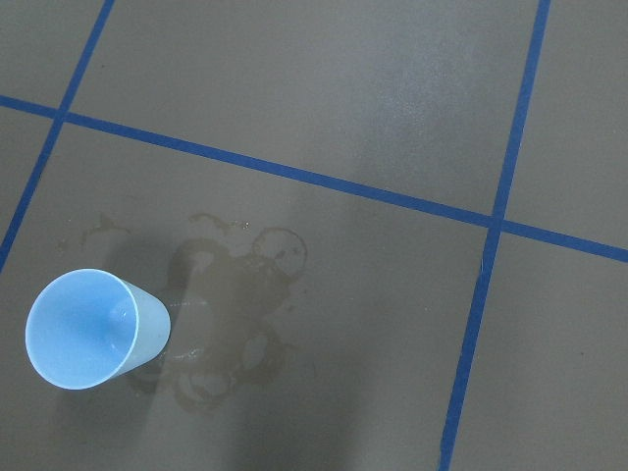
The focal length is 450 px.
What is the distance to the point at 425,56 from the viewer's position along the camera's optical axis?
1.327ft

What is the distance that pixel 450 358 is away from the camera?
35.4cm

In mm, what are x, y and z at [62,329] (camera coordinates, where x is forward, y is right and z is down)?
(341, -190, 72)

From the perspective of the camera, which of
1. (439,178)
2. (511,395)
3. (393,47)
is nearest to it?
(511,395)

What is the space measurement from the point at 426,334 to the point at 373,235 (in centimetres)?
9.0

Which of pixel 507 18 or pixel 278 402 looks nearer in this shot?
pixel 278 402

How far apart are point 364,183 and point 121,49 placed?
0.26 metres

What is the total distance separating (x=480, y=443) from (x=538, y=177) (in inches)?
8.56

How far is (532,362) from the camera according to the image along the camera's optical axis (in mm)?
350

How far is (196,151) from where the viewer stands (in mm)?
401

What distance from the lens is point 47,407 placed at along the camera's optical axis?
36.7cm

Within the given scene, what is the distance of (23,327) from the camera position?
38.2cm

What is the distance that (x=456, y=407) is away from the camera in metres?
0.35

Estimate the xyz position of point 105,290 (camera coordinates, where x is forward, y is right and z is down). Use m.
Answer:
(0.352, -0.162, 0.044)

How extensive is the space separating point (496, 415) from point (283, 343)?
17.2 cm

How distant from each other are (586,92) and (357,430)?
1.120 feet

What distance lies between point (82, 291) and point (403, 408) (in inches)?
10.16

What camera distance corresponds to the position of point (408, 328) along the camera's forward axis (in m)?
0.36

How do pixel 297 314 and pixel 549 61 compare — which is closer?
pixel 297 314

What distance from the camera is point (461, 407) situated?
1.139 feet

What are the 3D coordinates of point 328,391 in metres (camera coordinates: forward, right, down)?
(0.356, 0.011, 0.124)

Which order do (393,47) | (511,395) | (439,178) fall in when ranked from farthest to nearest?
(393,47) → (439,178) → (511,395)

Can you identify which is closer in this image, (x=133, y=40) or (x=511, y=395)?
(x=511, y=395)
